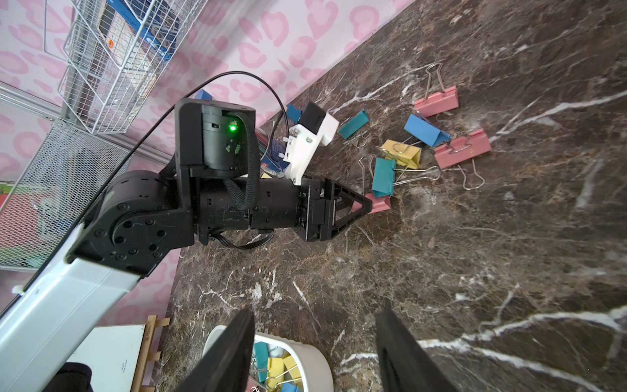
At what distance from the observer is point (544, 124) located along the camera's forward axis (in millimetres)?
216

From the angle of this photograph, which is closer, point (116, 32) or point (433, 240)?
point (433, 240)

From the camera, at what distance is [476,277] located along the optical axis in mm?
216

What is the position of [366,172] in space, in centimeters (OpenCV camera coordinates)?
(8.6, -3.5, 34.2)

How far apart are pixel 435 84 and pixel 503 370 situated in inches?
12.22

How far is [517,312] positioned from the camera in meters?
0.19

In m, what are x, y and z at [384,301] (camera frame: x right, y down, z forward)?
(0.089, 0.118, 0.266)

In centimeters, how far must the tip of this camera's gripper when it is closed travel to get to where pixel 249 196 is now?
13.1

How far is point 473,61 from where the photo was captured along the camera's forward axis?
0.926 feet

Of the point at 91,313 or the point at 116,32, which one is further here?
the point at 116,32

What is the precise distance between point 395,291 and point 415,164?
150 mm

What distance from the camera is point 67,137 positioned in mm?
582

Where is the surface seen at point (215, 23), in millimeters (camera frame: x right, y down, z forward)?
(-201, -338, 458)

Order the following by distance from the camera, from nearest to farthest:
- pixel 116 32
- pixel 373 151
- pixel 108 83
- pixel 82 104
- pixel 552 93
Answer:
pixel 552 93 < pixel 373 151 < pixel 116 32 < pixel 108 83 < pixel 82 104

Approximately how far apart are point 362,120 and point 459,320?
283 millimetres

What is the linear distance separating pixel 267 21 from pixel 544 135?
0.49 meters

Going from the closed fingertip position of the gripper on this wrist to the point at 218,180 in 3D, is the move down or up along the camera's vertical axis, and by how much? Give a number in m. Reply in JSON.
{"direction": "up", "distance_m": 0.066}

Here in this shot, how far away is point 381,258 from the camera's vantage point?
0.933 ft

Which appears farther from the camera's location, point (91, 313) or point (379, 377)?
point (379, 377)

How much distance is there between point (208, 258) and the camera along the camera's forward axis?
0.61 metres

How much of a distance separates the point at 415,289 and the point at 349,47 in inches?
18.71

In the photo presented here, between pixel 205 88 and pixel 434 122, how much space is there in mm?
570

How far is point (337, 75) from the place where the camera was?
18.44 inches

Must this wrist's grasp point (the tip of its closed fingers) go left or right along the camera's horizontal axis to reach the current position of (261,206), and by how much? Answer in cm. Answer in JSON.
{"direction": "left", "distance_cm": 5.2}

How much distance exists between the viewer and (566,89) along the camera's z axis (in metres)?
0.21

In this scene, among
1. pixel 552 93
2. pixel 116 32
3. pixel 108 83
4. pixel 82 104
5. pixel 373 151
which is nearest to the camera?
pixel 552 93

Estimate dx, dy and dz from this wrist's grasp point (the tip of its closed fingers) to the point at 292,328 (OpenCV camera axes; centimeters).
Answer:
(-2.9, 14.2, 25.0)
